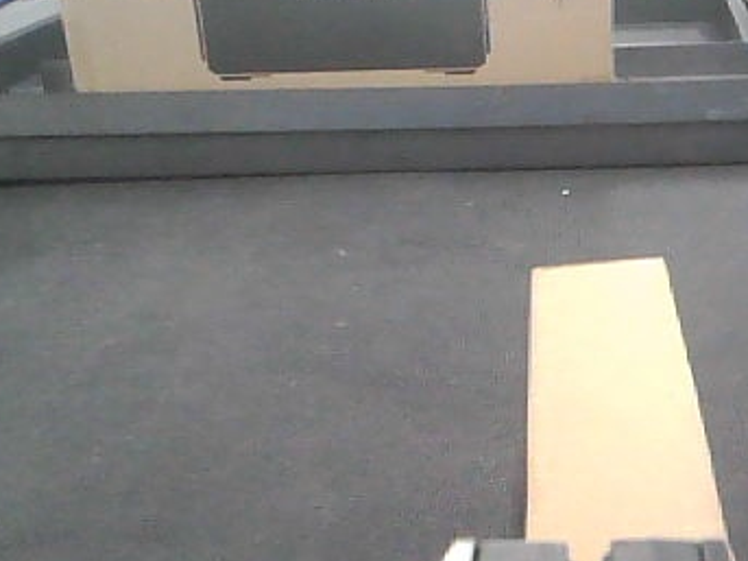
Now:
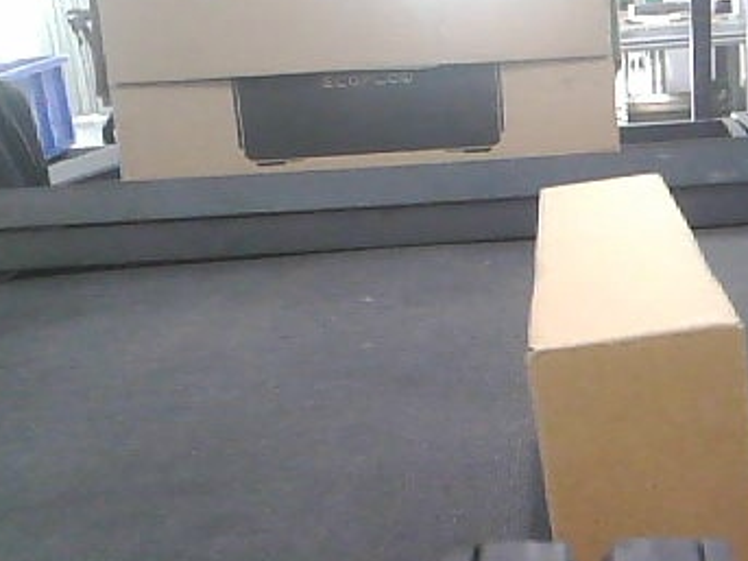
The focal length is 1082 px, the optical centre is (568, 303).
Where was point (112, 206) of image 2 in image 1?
[65, 119]
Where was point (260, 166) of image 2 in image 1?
[224, 81]
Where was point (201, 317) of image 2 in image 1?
[164, 267]
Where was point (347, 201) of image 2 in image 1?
[320, 125]
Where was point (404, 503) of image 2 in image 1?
out of view
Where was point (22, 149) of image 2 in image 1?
out of view
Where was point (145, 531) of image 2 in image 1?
out of view
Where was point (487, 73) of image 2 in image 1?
out of view
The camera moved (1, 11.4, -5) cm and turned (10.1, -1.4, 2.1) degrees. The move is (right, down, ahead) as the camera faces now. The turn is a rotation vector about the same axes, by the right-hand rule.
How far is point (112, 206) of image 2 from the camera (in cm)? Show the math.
In image 1: (65, 119)
Lens distortion: small
With the camera's turn undone = (65, 119) rotated by (-10.1, 1.4, -2.1) degrees = (100, 330)
Parallax in y = 330 - 206 = 124 px
Pixels from centre = 330 - 303 = 27 px
Depth = (focal length · move down - pixels from centre · move ahead) / parallax = (1082 · 11.4 - 27 · (-5)) / 124 = (12334.8 - (-135)) / 124 = 12469.8 / 124 = 100.6 cm
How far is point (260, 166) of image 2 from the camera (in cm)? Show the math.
In image 1: (224, 81)
Lens distortion: small
With the camera's turn undone = (224, 81) rotated by (-10.1, 1.4, -2.1) degrees = (255, 287)
Parallax in y = 287 - 166 = 121 px
Pixels from centre = 287 - 303 = -16 px
Depth = (focal length · move down - pixels from centre · move ahead) / parallax = (1082 · 11.4 - (-16) · (-5)) / 121 = (12334.8 - 80) / 121 = 12254.8 / 121 = 101.3 cm
